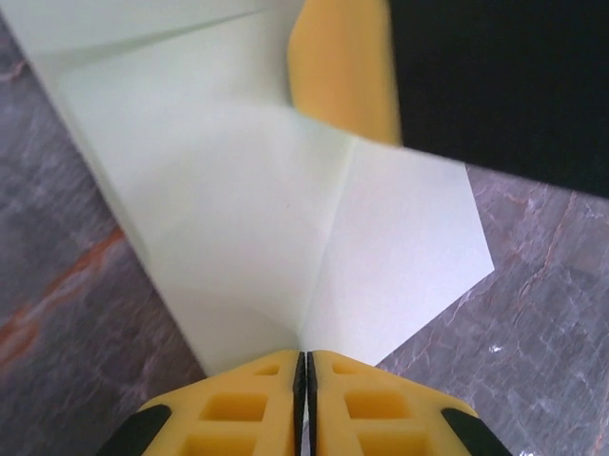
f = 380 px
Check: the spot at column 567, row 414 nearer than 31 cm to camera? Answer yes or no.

Yes.

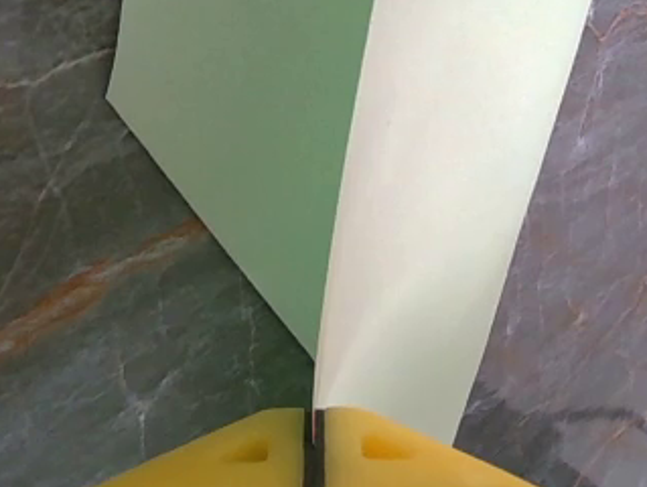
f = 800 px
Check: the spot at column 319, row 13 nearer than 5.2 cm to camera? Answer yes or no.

No.

